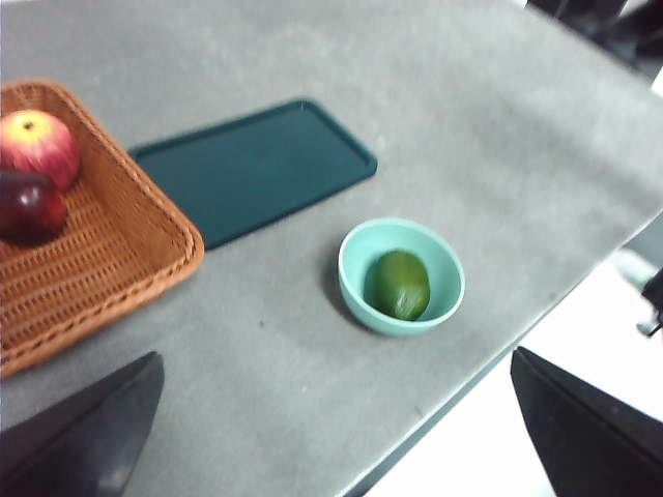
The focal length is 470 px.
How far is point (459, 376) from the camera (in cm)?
43.7
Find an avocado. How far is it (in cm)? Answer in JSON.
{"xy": [401, 285], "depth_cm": 43.6}
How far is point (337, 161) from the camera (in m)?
0.59
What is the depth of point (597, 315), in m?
0.52
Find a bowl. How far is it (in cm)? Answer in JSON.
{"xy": [448, 271], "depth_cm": 46.1}
